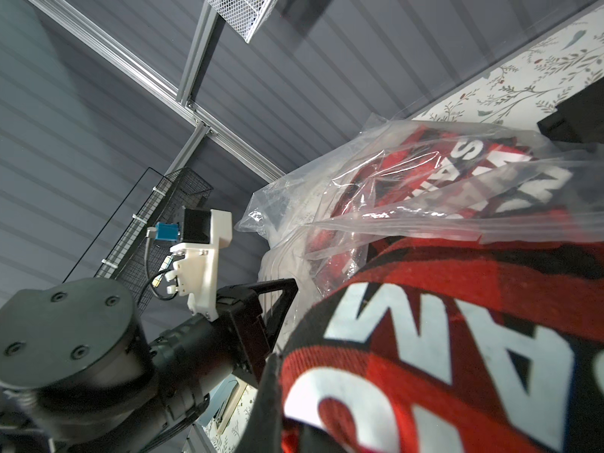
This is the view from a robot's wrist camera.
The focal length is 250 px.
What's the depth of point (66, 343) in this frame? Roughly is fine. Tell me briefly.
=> Approximately 11cm.
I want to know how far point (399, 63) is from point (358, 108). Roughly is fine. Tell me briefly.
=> I'd say 13cm.
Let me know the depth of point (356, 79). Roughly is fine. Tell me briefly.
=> Estimated at 57cm.
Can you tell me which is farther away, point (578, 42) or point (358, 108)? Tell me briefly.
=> The farther one is point (358, 108).
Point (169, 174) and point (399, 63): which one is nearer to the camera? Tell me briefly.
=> Should be point (399, 63).
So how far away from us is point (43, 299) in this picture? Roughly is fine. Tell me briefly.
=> It's roughly 12cm from the lens.
